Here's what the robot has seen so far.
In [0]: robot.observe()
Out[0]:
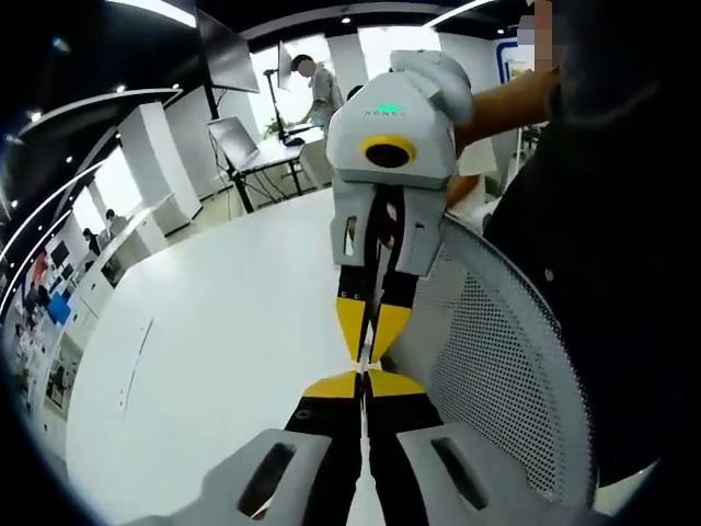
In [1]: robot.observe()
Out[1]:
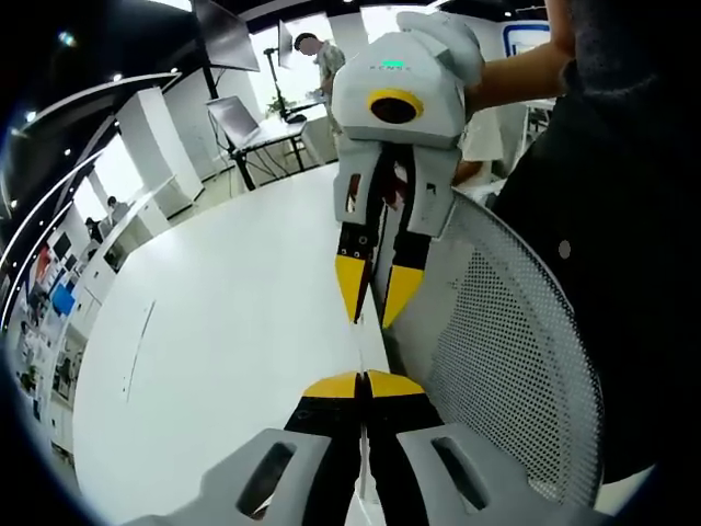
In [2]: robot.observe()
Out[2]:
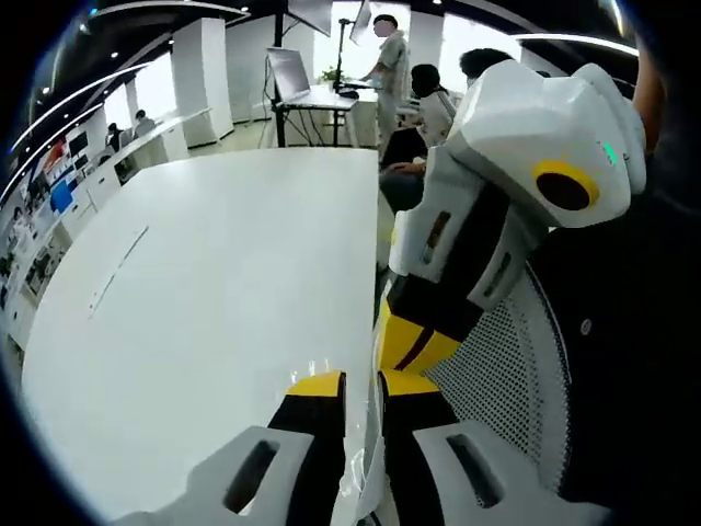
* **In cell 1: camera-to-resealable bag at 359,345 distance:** 28.9 cm
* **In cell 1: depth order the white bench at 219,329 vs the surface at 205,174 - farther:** The surface at 205,174
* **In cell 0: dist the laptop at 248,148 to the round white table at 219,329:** 85.8 cm
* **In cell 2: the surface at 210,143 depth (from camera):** 308.7 cm
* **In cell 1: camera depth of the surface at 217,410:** 24.6 cm
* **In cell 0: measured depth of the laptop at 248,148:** 88.4 cm
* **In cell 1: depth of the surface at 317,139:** 181.8 cm
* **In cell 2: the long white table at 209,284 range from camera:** 32.1 cm
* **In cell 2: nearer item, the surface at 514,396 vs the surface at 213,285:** The surface at 514,396
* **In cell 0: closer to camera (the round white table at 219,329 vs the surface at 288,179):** The round white table at 219,329
